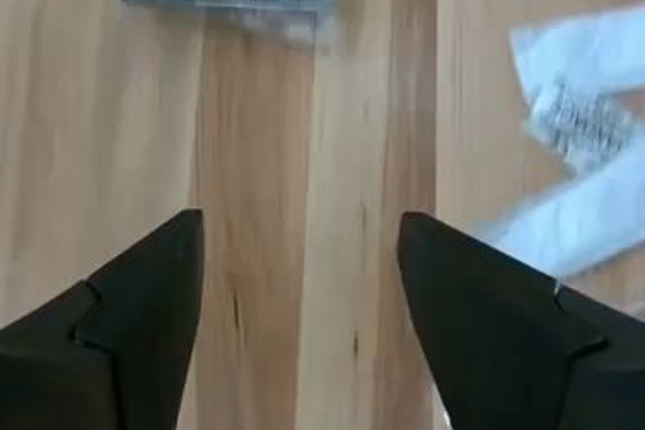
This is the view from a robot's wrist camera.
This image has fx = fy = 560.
Prompt: The white paper sachet seen at (x=603, y=212) — how far ahead of the fingertips along the approach axis?
A) 2.4 cm
B) 3.9 cm
C) 1.5 cm
D) 6.1 cm
Response: D

Prompt: How far left/right must the TCP travel to sit in line with the white paper sachet seen at (x=603, y=212)?
A) left: 10.1 cm
B) right: 10.1 cm
Response: B

